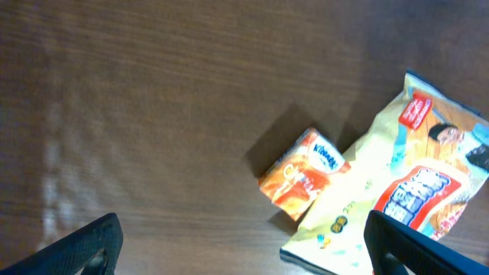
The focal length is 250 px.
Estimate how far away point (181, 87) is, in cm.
23.6
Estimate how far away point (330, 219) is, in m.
0.248
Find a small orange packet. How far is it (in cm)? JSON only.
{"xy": [296, 179], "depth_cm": 22.7}
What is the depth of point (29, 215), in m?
0.254
